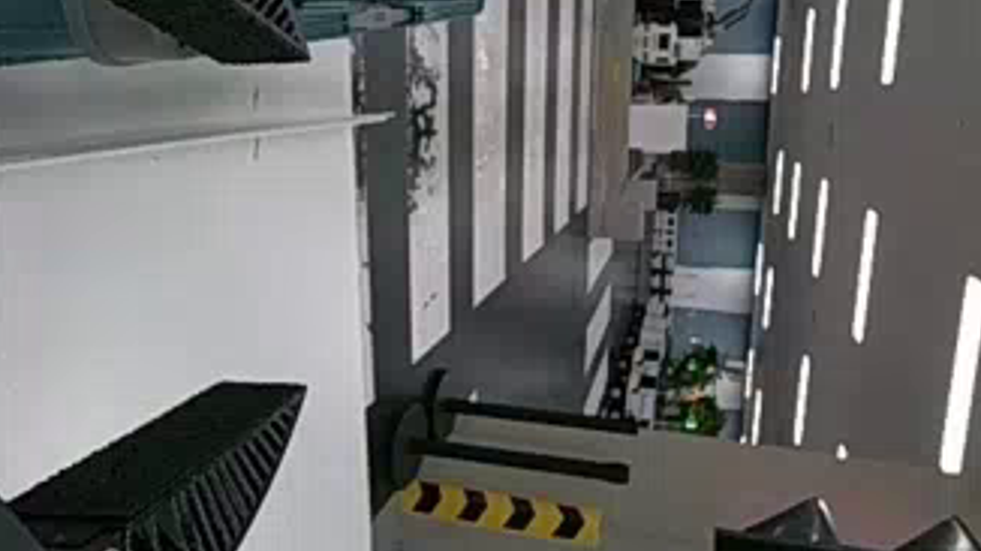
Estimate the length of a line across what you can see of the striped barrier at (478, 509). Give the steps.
True size ≈ 77.9 cm
Opposite edges: (404, 496), (599, 530)
Size in pixels = √((599 - 404)² + (530 - 496)²) = 198 px
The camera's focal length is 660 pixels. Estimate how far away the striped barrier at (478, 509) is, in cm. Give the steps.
Distance = focal length · true size / size in pixels = 660 · 77.9 / 198 = 259.7 cm
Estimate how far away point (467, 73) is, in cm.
303.2
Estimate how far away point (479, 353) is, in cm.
348.6
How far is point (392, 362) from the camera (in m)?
2.46
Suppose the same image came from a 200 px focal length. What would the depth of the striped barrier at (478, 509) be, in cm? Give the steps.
Distance = focal length · true size / size in pixels = 200 · 77.9 / 198 = 78.7 cm
